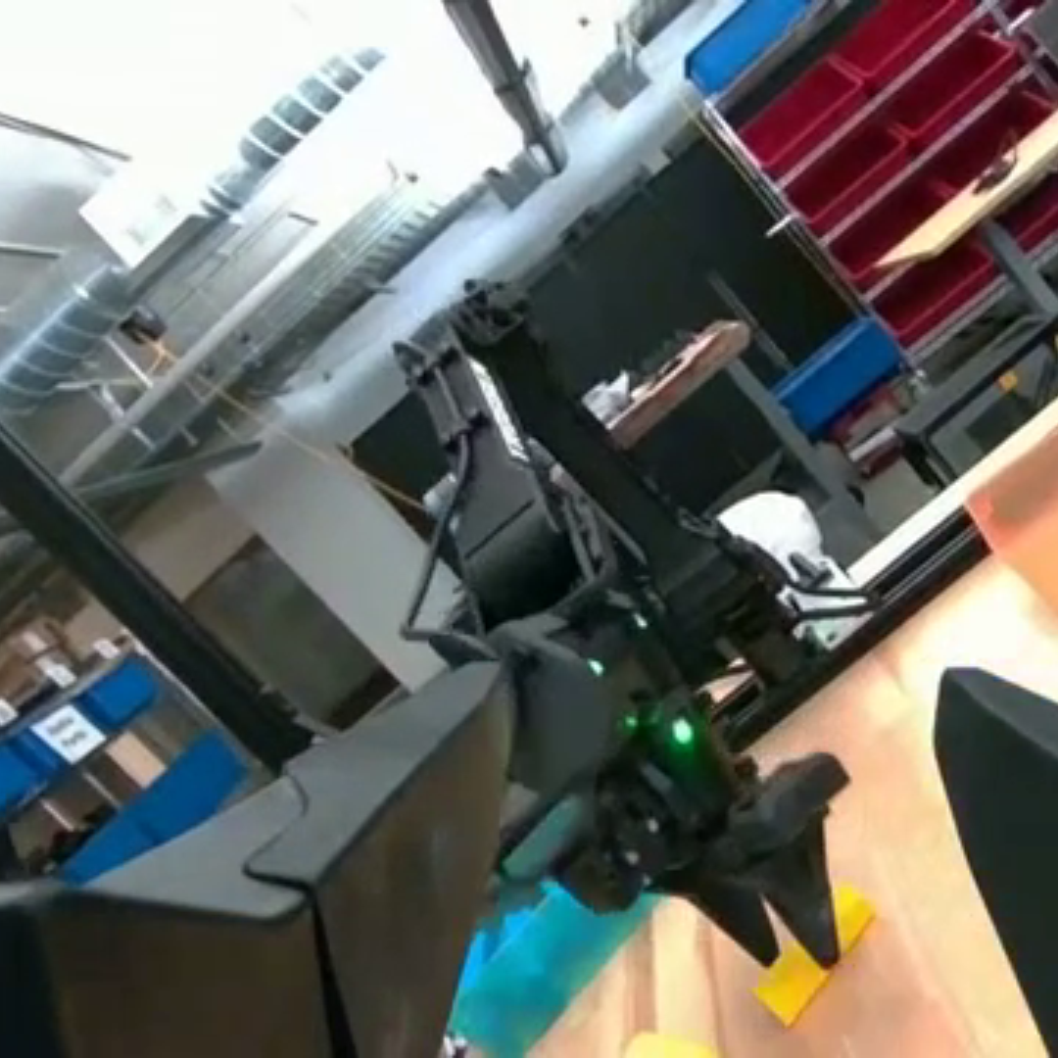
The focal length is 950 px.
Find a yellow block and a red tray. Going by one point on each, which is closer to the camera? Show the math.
Yellow block: pixel (794, 980), depth ≈ 49.7 cm
Red tray: pixel (821, 101), depth ≈ 406.5 cm
Depths: 49.7 < 406.5
Answer: yellow block
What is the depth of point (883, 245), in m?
4.15
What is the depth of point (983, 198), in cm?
294.4
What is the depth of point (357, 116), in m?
3.94
